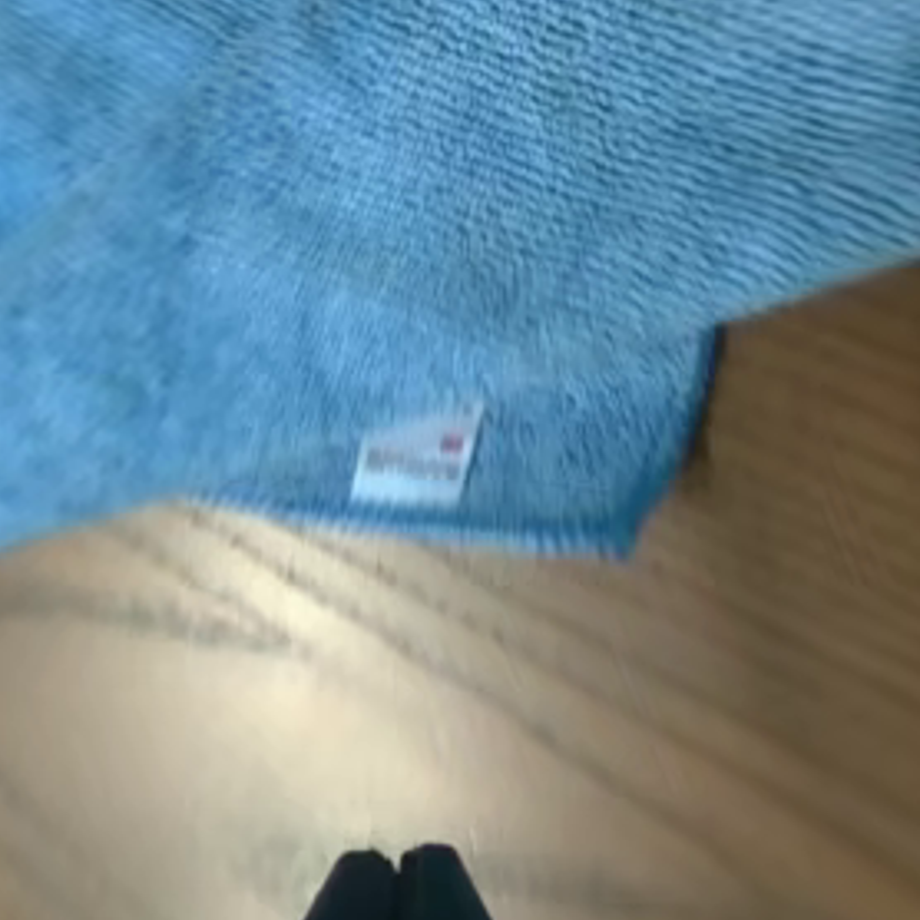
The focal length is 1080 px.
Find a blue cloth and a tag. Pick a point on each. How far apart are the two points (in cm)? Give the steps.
Blue cloth: at (114, 220), depth ≈ 16.6 cm
Tag: at (415, 458), depth ≈ 18.1 cm
Offset across the image ≈ 5.9 cm
Depth offset = 18.1 − 16.6 = 1.5 cm
Total distance = √(offset across the image² + depth offset²) = √(5.9² + 1.5²) = 6.1 cm
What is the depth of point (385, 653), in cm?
19.9
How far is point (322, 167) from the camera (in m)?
0.156
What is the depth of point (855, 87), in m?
0.141
